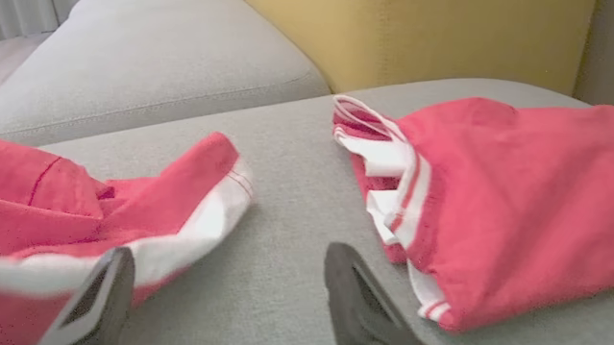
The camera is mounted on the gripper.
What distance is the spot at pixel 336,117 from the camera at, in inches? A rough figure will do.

15

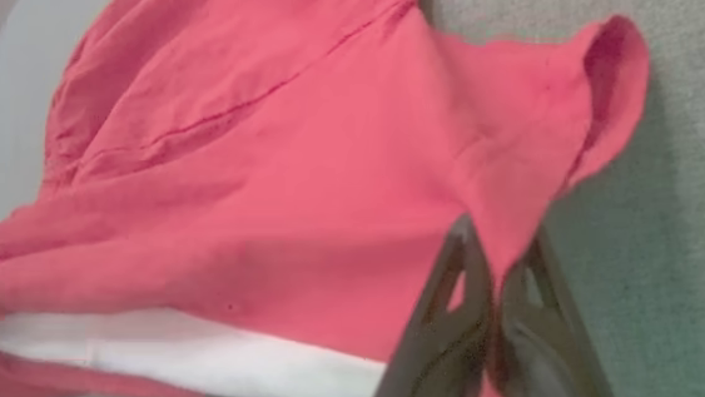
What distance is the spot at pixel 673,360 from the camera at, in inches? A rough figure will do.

7

